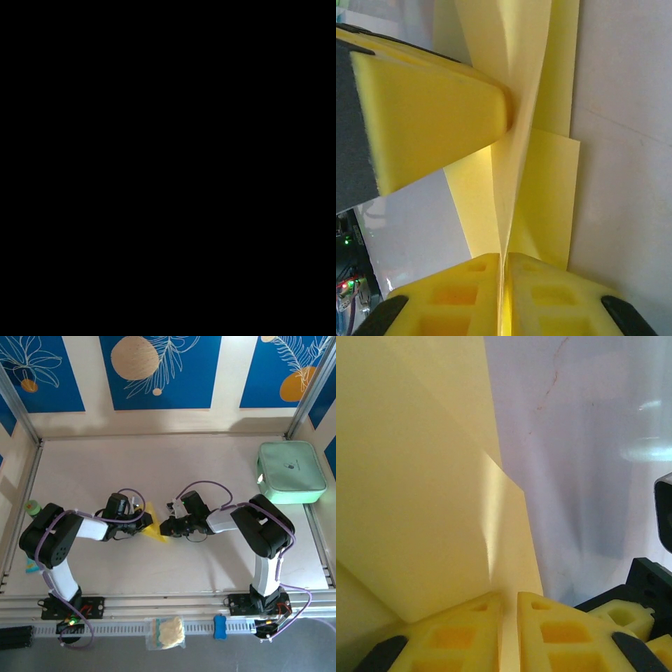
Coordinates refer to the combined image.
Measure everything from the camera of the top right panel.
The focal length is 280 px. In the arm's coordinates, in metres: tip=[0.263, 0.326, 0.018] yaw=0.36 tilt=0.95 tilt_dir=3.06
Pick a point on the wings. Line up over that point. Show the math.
Wings: at (550, 203)
Where the gripper would land: (527, 258)
Gap right in the image ≈ 0.012 m
Gap up in the image ≈ 0.023 m
Image right, in the arm's axes = (cos(yaw), sin(yaw)) = (cos(0.36), sin(0.36)) = (0.936, 0.352)
Image up, in the arm's axes = (-sin(yaw), cos(yaw)) = (-0.352, 0.936)
Move = gap right * image right + gap up * image up = 0.012 * (0.936, 0.352) + 0.023 * (-0.352, 0.936) = (0.003, 0.026) m
New position = tip + move = (0.263, 0.326) + (0.003, 0.026) = (0.266, 0.352) m
Distance to move = sqrt(0.003^2 + 0.026^2) = 0.026 m
Lined up before the move (within 0.02 m)? 0.026 >= 0.02, so no
